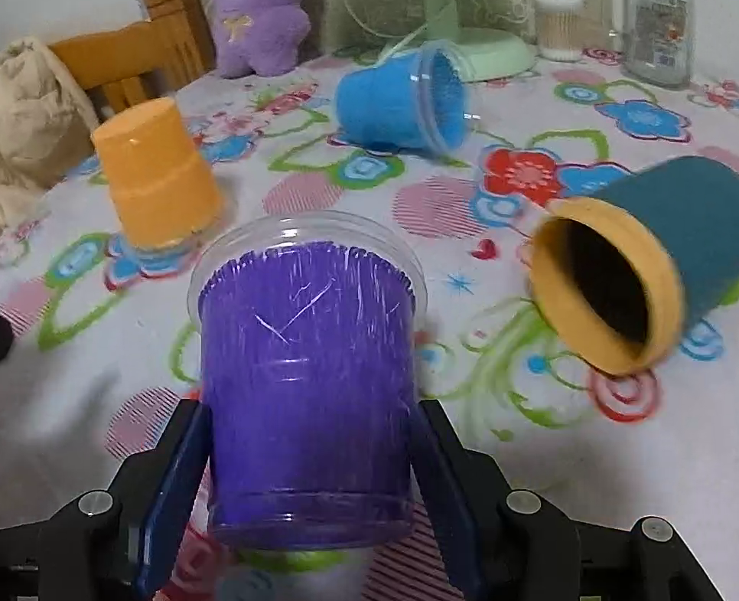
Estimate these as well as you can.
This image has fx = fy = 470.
estimated 3D distance, the surface at (126, 178) to the surface at (304, 185) (centimetres) ... 11.2
estimated 3D distance, the surface at (398, 469) to the surface at (497, 326) (centimetres) ... 10.1
estimated 3D distance, the surface at (105, 546) to the surface at (100, 590) (centimetres) ... 1.1
estimated depth of the surface at (398, 469) (centimetres) ... 10.0
the surface at (304, 185) distance to camera (centimetres) ... 29.1
the surface at (126, 178) vs the surface at (100, 590) nearer camera ... surface at (100, 590)
more remote of the surface at (105, 546) and the surface at (86, 177) ... surface at (86, 177)
depth at the surface at (497, 326) (centimetres) ... 18.6
